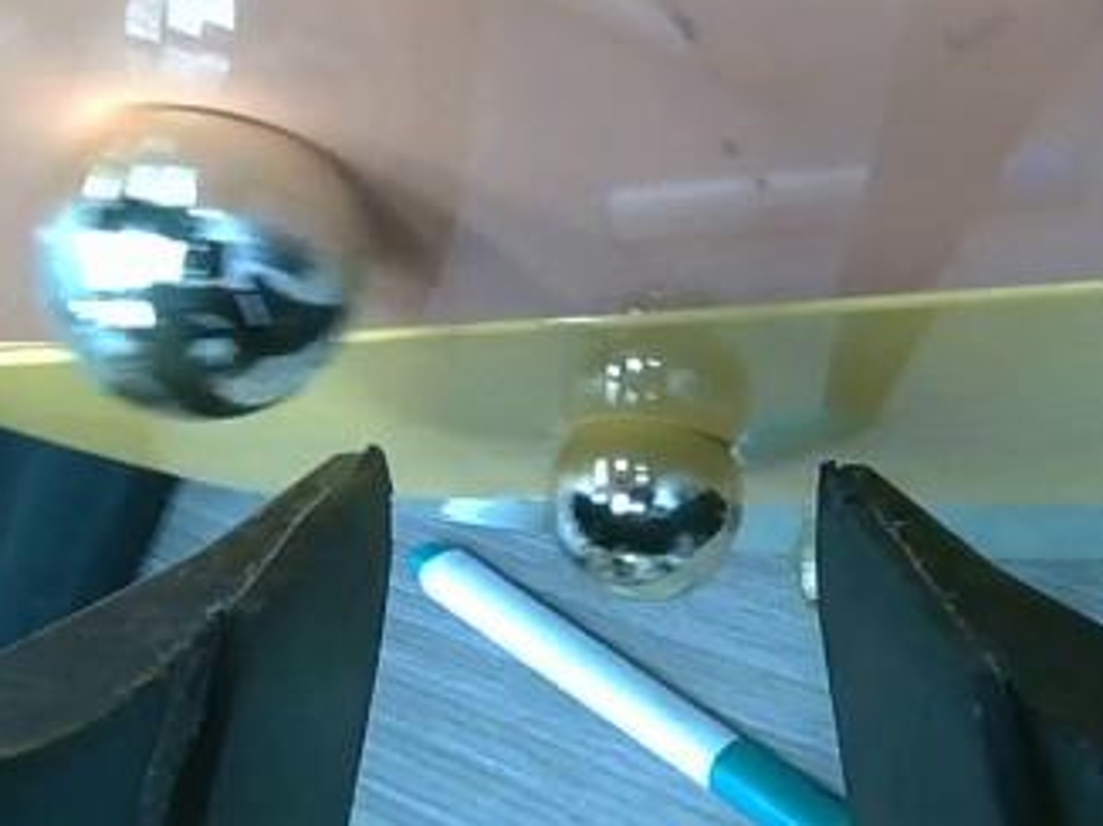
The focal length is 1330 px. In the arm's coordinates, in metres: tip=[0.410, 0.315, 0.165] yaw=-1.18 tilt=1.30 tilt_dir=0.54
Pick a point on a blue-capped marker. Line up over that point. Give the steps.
Blue-capped marker: pixel (698, 746)
Going straight down, the gripper lands at: (592, 500)
Gap right in the picture ≈ -0.049 m, ignoring height (the point only appears right of the landing spot because of the viewpoint)
Gap up in the picture ≈ -0.014 m
Picture right, in the arm's axes = (cos(yaw), sin(yaw)) = (cos(-1.18), sin(-1.18)) = (0.381, -0.925)
Picture up, in the arm's axes = (-sin(yaw), cos(yaw)) = (0.925, 0.381)
Move = gap right · picture right + gap up · picture up = -0.049 · (0.381, -0.925) + (-0.014) · (0.925, 0.381) = (-0.032, 0.040) m
Goal = tip + move = (0.410, 0.315) + (-0.032, 0.040) = (0.378, 0.355) m
Length of the move = √((-0.032)² + 0.040²) = 0.051 m
Lined up to begin with (within 0.02 m)? 0.051 ≥ 0.02, so no
